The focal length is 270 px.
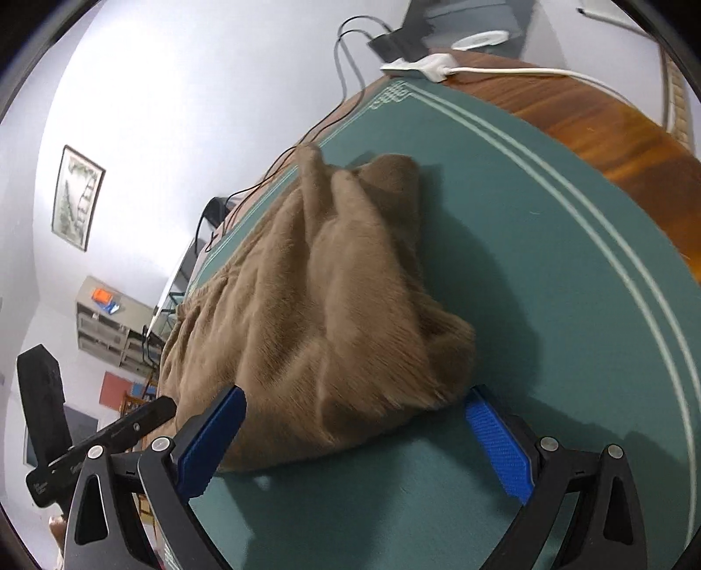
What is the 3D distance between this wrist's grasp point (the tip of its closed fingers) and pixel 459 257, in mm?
85

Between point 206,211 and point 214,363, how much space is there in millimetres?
2248

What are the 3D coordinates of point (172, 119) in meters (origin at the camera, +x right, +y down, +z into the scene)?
(-1.328, -1.384, 1.277)

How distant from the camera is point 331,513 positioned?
11.5cm

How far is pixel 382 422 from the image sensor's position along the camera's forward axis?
0.103 meters

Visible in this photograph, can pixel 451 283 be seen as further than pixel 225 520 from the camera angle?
No

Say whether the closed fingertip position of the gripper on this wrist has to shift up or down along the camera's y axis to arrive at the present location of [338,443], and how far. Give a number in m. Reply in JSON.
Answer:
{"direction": "down", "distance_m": 0.024}

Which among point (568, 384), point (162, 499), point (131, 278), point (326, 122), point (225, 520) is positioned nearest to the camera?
point (162, 499)

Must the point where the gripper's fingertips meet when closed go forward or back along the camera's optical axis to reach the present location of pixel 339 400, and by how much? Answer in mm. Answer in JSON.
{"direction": "back", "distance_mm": 25}

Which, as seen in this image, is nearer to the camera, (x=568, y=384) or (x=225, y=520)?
(x=568, y=384)

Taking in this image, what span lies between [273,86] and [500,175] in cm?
191.4

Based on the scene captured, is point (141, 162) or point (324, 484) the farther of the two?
point (141, 162)

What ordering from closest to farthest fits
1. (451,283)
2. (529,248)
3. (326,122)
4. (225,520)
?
(529,248), (451,283), (225,520), (326,122)

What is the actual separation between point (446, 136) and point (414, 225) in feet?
0.361

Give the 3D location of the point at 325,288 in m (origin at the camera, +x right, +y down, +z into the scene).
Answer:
(-0.014, -0.010, 0.138)

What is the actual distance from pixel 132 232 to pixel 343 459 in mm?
3004

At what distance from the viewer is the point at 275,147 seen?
5.477ft

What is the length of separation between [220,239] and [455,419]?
63.8 cm

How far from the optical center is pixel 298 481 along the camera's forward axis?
13.9cm

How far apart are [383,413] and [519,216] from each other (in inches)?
4.68

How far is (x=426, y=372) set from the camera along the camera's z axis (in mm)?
89

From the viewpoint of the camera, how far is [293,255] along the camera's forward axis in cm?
17.3

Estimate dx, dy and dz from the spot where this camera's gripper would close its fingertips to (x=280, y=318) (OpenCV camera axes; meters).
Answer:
(-0.043, -0.030, 0.021)

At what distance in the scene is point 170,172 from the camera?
1.624 metres

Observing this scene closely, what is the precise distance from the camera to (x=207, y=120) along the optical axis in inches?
54.33

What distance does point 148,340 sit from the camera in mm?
2366

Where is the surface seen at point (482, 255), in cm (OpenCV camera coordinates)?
(6.6, -2.7, 12.6)
